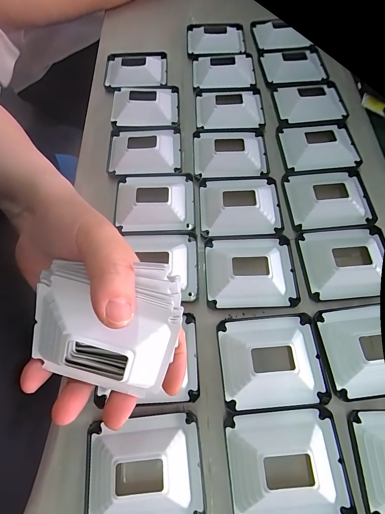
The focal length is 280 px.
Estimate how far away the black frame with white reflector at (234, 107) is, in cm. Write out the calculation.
Opposite edges: (196, 111), (262, 110)
Physical size ~ 8.0 cm
Apparent size = sqrt((262 - 196)**2 + (111 - 110)**2) = 66 px
Distance = focal length * physical size / apparent size = 280 * 8.0 / 66 = 33.9 cm
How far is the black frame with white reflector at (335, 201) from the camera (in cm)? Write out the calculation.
Opposite edges: (288, 204), (365, 196)
Physical size ~ 7.8 cm
Apparent size = sqrt((365 - 288)**2 + (204 - 196)**2) = 77 px
Distance = focal length * physical size / apparent size = 280 * 7.8 / 77 = 28.4 cm
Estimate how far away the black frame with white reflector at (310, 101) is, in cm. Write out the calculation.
Opposite edges: (276, 108), (343, 102)
Physical size ~ 8.2 cm
Apparent size = sqrt((343 - 276)**2 + (108 - 102)**2) = 67 px
Distance = focal length * physical size / apparent size = 280 * 8.2 / 67 = 34.3 cm
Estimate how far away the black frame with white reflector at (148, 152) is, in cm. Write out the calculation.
Opposite edges: (109, 153), (180, 150)
Physical size ~ 7.7 cm
Apparent size = sqrt((180 - 109)**2 + (153 - 150)**2) = 71 px
Distance = focal length * physical size / apparent size = 280 * 7.7 / 71 = 30.4 cm
